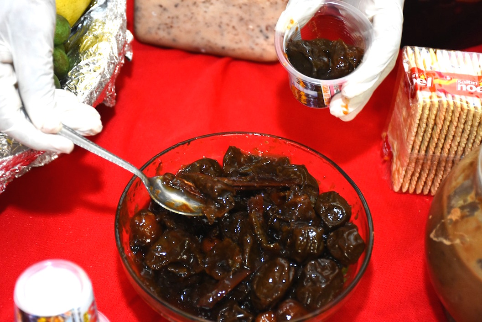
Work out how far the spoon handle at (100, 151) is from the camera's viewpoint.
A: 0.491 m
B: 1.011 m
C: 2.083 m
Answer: A: 0.491 m
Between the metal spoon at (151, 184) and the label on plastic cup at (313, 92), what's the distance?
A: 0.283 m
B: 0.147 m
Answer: B: 0.147 m
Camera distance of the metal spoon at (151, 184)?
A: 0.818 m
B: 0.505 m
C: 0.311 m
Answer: B: 0.505 m
